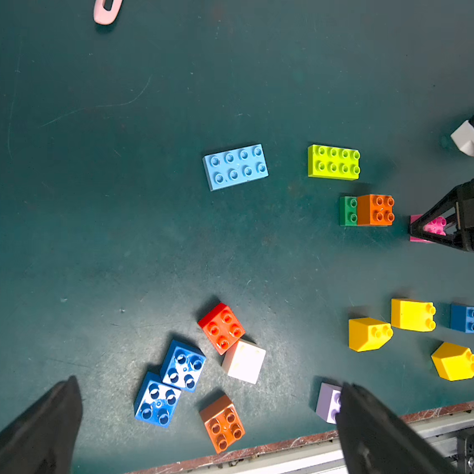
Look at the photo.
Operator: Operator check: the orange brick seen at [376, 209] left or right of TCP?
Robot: right
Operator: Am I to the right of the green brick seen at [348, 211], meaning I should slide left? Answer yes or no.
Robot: no
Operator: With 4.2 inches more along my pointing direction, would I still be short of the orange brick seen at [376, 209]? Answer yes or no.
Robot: yes
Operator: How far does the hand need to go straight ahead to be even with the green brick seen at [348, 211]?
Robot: The green brick seen at [348, 211]: 23.4 centimetres.
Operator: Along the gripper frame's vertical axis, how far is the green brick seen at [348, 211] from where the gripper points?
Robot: Move 2.4 centimetres down.
